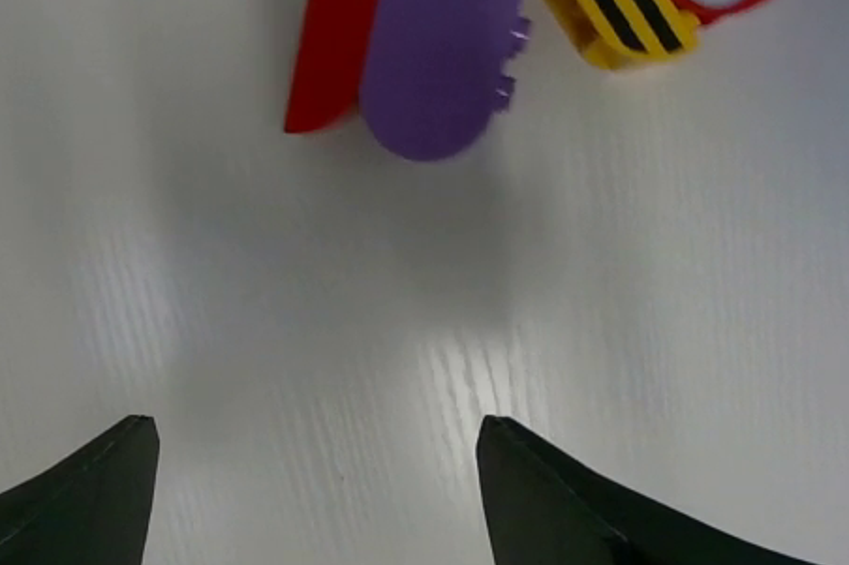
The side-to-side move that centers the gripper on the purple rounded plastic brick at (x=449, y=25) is 3.7 cm to the right.
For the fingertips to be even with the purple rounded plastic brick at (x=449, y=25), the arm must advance 11.2 cm.
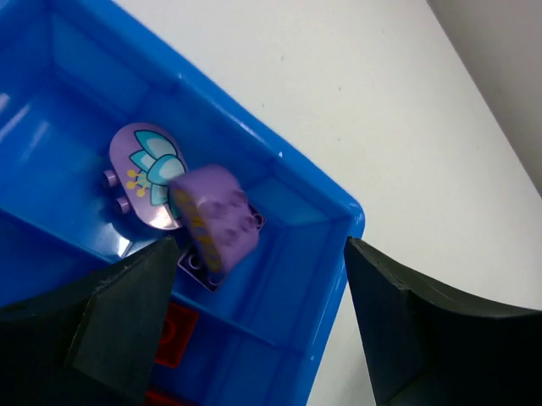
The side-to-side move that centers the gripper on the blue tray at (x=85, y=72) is 9.3 cm to the left.
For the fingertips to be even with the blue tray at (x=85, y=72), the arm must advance 8.5 cm.
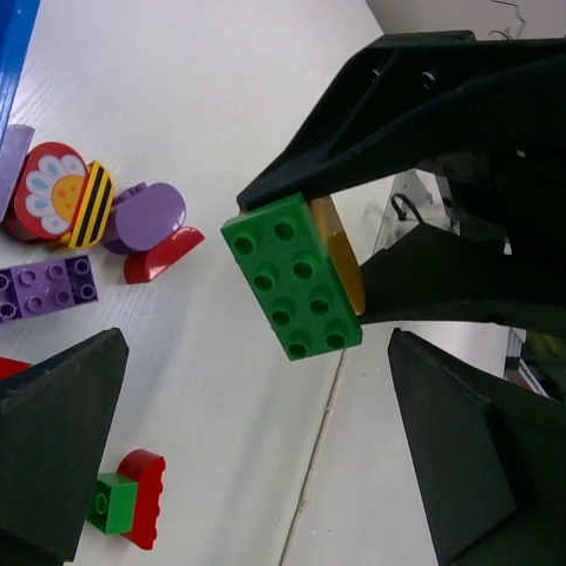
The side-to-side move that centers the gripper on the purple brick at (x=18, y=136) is 14.6 cm to the left.
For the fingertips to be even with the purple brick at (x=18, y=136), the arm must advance 16.3 cm.
